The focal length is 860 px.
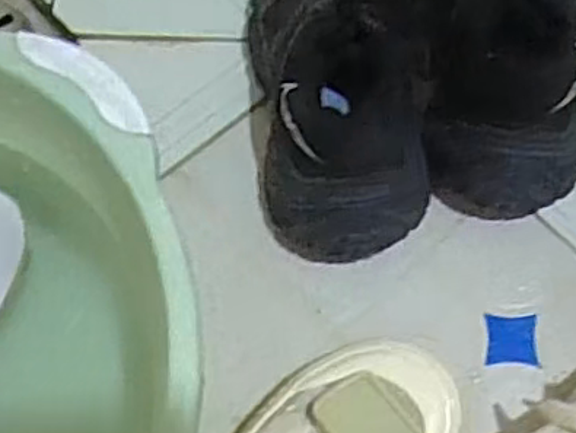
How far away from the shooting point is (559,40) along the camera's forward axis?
1.650ft

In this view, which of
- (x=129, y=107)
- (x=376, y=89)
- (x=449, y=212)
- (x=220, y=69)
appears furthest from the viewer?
(x=220, y=69)

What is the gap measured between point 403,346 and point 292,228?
102mm

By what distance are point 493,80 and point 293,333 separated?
19.2 centimetres

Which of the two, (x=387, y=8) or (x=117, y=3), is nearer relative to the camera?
(x=387, y=8)

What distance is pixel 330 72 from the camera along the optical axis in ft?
1.60

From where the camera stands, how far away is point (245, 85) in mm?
595

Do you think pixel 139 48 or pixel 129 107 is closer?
pixel 129 107

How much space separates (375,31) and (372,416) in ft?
0.70

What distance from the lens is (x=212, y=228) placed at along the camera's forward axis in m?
0.55

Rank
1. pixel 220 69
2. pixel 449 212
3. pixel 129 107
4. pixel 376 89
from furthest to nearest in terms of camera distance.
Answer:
1. pixel 220 69
2. pixel 449 212
3. pixel 376 89
4. pixel 129 107

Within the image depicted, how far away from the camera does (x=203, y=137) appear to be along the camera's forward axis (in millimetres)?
578

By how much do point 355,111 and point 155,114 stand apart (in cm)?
16.5

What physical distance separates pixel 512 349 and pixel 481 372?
0.079 ft

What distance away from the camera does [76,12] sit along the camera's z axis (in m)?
0.64

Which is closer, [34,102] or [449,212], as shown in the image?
[34,102]

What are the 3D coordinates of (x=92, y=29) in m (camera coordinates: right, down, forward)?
(-0.140, -0.134, 0.625)

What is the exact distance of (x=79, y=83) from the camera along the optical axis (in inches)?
16.31

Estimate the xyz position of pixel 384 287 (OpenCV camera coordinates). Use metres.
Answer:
(0.059, 0.044, 0.528)

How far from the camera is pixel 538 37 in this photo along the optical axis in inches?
19.82

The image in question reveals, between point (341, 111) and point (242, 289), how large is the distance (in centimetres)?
12.8

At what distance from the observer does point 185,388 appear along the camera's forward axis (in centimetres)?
35.4

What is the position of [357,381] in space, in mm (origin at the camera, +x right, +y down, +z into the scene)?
(36, 85, 447)
